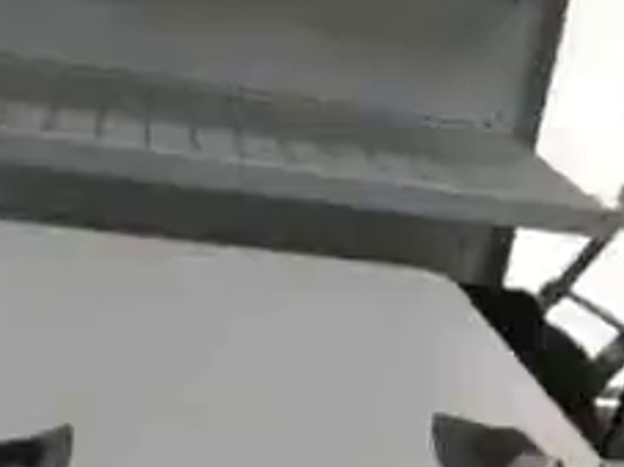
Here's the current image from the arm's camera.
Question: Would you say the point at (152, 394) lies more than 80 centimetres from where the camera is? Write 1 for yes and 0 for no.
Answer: 0

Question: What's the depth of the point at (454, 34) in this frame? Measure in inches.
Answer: 56.8 inches from the camera.

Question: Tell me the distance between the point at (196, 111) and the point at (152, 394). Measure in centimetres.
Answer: ~89.0 centimetres

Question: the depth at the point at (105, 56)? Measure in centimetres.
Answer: 136.1 centimetres.

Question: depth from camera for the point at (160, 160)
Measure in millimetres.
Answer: 1049 millimetres, roughly.

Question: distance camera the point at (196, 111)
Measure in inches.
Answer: Somewhere near 50.1 inches.

